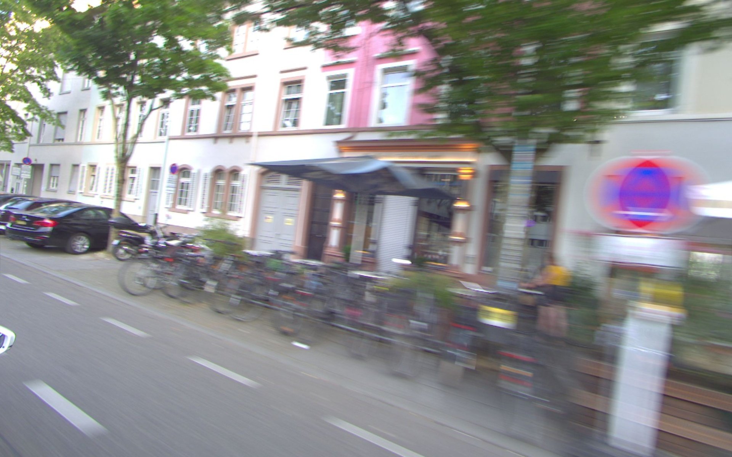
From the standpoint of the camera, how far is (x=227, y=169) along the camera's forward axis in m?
15.6

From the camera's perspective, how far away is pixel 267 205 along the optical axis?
14584mm

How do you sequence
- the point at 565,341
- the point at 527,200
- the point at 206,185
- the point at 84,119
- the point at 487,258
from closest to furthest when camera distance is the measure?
1. the point at 527,200
2. the point at 565,341
3. the point at 487,258
4. the point at 206,185
5. the point at 84,119

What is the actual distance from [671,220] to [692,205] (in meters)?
0.17

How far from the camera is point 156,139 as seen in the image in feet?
61.4

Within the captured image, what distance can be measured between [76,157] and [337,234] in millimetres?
20306

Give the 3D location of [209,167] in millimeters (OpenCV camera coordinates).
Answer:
(-6834, -2950, 16218)

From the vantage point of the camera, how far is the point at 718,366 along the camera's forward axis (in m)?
3.13

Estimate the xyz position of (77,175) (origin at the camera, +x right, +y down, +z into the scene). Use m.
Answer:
(-17.38, -3.64, 22.58)

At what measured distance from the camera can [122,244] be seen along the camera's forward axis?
10.4 metres

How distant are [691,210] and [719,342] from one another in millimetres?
1018

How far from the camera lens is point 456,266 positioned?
1016 cm

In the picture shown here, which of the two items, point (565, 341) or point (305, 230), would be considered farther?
point (305, 230)

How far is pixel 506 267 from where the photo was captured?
5.32 meters

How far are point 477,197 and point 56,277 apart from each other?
9.97m

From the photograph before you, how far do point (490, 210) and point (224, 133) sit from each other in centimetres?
1180

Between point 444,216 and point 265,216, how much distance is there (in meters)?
7.30

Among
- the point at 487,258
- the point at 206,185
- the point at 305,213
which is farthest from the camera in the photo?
the point at 206,185

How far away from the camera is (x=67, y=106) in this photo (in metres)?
24.0

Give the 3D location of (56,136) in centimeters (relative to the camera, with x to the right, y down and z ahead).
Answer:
(-2057, -652, 2483)

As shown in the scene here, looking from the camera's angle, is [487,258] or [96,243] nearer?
[487,258]

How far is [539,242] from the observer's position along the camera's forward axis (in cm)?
1403

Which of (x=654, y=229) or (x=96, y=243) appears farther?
(x=96, y=243)
